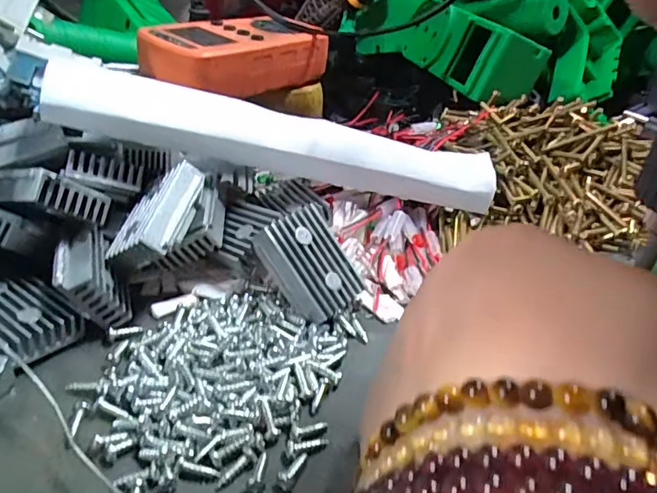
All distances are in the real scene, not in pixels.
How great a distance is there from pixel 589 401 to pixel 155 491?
0.436ft

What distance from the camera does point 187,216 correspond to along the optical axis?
21.6 cm

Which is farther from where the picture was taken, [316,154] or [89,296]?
[316,154]

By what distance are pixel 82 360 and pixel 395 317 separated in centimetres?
12.8

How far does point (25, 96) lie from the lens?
224 mm

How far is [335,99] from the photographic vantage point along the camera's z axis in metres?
0.41

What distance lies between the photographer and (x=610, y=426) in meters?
0.07

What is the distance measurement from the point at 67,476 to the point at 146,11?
1.162ft

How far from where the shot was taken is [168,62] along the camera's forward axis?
309 millimetres

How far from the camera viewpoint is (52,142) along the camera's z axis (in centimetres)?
22.1

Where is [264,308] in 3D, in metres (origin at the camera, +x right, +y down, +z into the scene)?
(-0.026, 0.026, 0.215)

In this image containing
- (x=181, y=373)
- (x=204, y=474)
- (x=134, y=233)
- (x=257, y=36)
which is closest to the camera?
(x=204, y=474)

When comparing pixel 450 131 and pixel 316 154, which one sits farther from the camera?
pixel 450 131

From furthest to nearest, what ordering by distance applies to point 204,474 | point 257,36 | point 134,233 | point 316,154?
point 257,36 → point 316,154 → point 134,233 → point 204,474

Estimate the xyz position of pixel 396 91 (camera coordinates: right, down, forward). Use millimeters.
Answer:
(55, -126, 421)

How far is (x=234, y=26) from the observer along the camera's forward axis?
354 millimetres

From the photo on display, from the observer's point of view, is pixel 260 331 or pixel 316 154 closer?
pixel 260 331

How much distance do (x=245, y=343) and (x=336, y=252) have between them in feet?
0.19

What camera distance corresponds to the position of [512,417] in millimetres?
72

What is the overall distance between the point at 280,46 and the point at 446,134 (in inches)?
4.90

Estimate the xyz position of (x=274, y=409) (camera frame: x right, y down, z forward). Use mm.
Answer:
(-19, 57, 181)

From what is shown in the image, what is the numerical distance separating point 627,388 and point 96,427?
0.16 metres

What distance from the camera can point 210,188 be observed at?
24.1 centimetres
